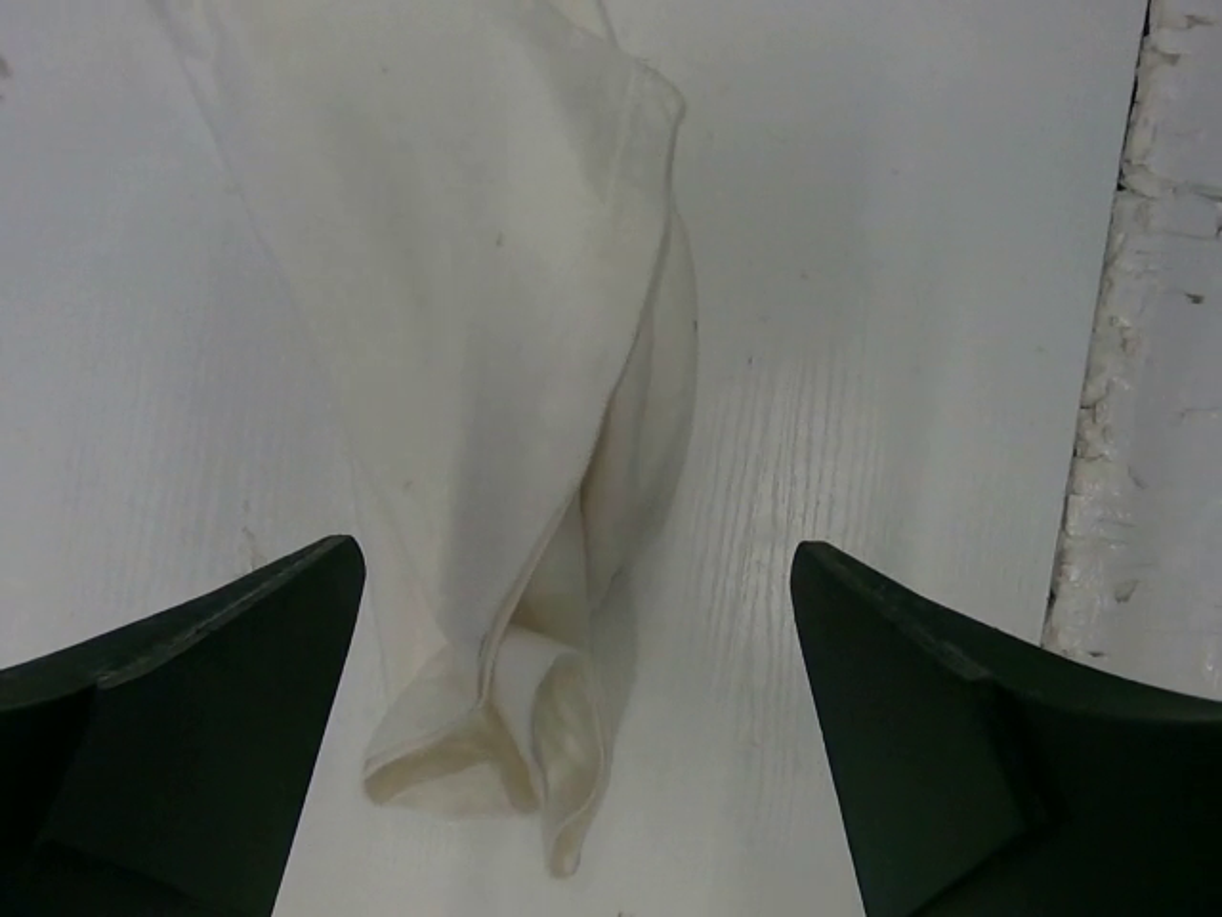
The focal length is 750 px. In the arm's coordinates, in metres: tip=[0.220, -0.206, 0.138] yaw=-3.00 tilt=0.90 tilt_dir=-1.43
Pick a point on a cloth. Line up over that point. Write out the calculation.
Cloth: at (451, 163)
Where the gripper would land: (590, 523)
Error right in the image: about -0.050 m
Error up in the image: about 0.127 m
Image right, in the arm's axes = (cos(yaw), sin(yaw)) = (cos(-3.00), sin(-3.00)) = (-0.990, -0.141)
Image up, in the arm's axes = (-sin(yaw), cos(yaw)) = (0.141, -0.990)
Move = error right * image right + error up * image up = -0.050 * (-0.990, -0.141) + 0.127 * (0.141, -0.990) = (0.067, -0.119) m
Target = tip + move = (0.220, -0.206) + (0.067, -0.119) = (0.287, -0.325) m
Distance to move = sqrt(0.067^2 + (-0.119)^2) = 0.137 m
Lined up before moving (within 0.02 m)? 0.137 >= 0.02, so no
